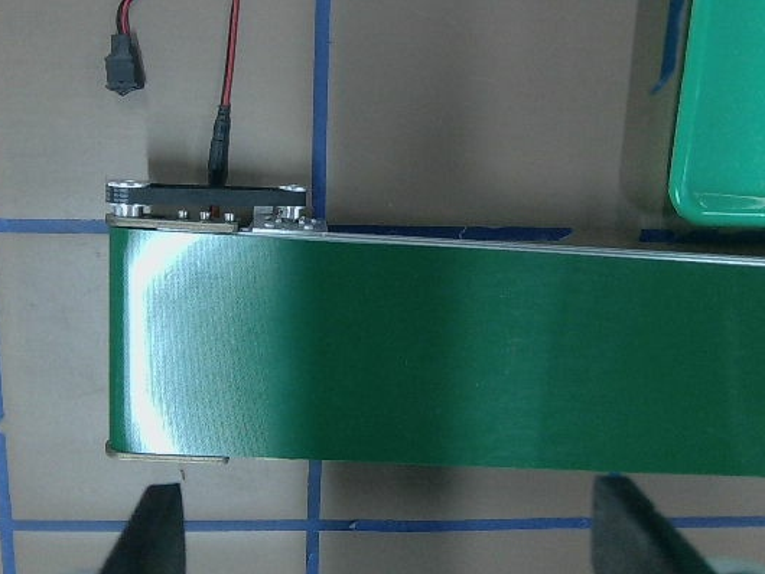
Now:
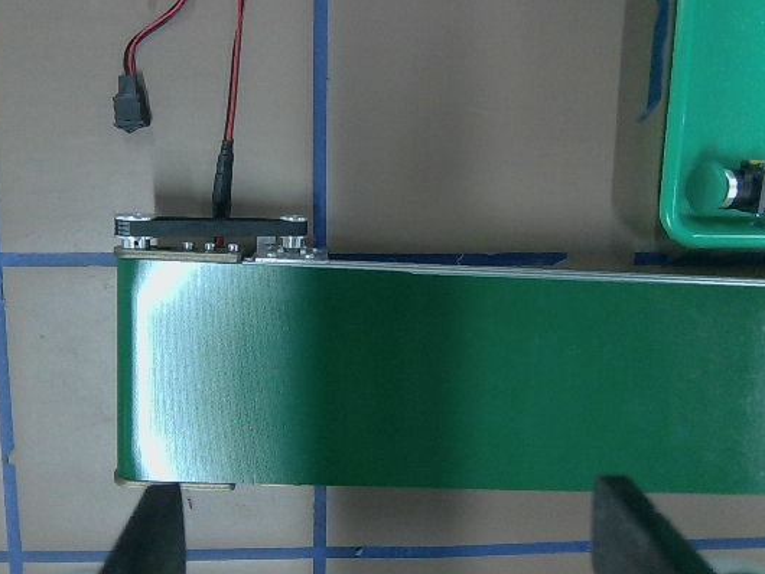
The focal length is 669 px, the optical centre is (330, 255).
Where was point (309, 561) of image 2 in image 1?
[303, 534]
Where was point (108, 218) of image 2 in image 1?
[100, 184]
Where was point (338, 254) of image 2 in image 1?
[337, 225]
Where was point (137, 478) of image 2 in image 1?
[130, 450]
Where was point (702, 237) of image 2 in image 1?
[711, 214]
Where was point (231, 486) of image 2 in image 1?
[225, 460]
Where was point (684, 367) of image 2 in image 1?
[689, 347]
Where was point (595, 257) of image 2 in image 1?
[601, 233]
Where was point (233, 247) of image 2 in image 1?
[229, 216]
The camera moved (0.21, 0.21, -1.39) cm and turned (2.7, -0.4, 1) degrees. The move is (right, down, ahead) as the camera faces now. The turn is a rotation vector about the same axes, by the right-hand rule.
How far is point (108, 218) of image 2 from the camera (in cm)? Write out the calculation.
Same point in image 1: (100, 184)
Lens distortion: small
Without the rotation = (100, 184) rotated by (-2.7, 0.4, -1) degrees = (105, 220)
Disparity in x = 105 - 108 = -3 px, too small to triangulate
Depth: about 49.1 cm
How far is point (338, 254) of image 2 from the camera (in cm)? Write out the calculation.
Same point in image 1: (337, 225)
Lens distortion: small
Without the rotation = (337, 225) rotated by (-2.7, 0.4, -1) degrees = (341, 256)
Disparity in x = 341 - 338 = 3 px, too small to triangulate
Depth: about 50.1 cm
